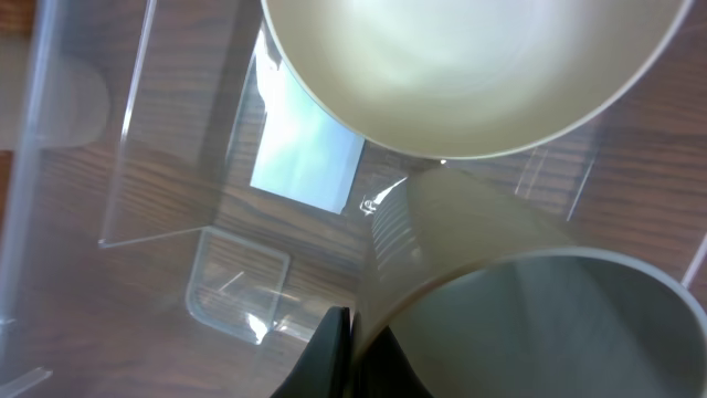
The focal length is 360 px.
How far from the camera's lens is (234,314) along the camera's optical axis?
28.1cm

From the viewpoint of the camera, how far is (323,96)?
0.162m

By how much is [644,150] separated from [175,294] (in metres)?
0.351

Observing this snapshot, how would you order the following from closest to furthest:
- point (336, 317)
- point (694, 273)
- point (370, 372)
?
point (370, 372) → point (336, 317) → point (694, 273)

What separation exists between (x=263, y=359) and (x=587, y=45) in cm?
29.1

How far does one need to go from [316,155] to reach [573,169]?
6.72 inches

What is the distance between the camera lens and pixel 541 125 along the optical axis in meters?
0.151

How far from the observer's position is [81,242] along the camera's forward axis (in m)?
0.296

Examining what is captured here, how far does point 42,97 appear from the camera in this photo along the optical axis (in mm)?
283

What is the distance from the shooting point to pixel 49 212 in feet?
0.974

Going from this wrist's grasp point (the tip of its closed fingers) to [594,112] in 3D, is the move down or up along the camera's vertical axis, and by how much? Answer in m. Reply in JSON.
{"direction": "up", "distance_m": 0.068}

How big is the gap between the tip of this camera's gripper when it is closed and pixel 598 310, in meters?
0.085

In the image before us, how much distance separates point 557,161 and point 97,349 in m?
0.392

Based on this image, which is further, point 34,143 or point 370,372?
point 34,143

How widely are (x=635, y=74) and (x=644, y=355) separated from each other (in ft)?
0.323

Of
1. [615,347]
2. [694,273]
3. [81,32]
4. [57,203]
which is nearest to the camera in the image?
[615,347]

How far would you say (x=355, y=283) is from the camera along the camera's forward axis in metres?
0.263

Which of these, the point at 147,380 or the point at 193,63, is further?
the point at 147,380

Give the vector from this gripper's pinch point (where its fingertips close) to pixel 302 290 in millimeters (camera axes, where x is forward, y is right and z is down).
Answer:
(175, -36, 35)

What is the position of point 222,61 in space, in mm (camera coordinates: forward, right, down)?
(259, -93, -99)

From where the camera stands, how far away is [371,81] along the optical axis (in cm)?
19.7

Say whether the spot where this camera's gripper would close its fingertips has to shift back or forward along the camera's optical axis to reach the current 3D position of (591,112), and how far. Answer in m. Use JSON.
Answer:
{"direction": "forward", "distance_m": 0.043}

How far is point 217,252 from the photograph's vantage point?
0.907ft

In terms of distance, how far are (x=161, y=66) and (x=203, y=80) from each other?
0.116ft

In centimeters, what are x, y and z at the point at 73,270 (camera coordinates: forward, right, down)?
(30.0, -23.4, 6.2)

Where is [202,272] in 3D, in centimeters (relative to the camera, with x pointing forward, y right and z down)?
(28.0, -11.6, 5.9)

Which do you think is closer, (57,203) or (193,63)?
(193,63)
